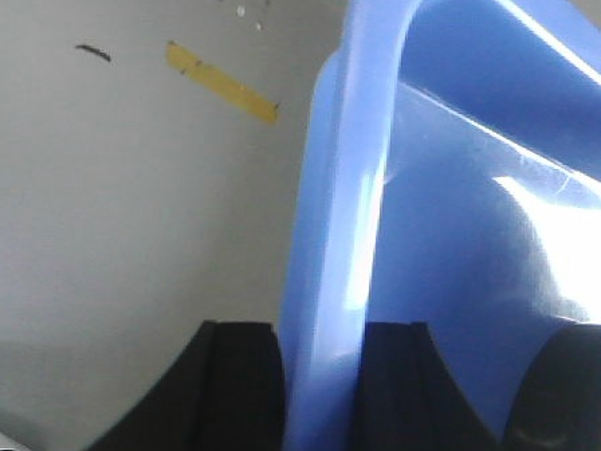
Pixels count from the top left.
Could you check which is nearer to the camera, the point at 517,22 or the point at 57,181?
the point at 517,22

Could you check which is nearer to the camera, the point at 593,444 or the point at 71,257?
the point at 593,444

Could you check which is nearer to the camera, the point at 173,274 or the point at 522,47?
the point at 522,47

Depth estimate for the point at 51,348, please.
1109 mm

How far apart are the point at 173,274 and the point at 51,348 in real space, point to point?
243 mm

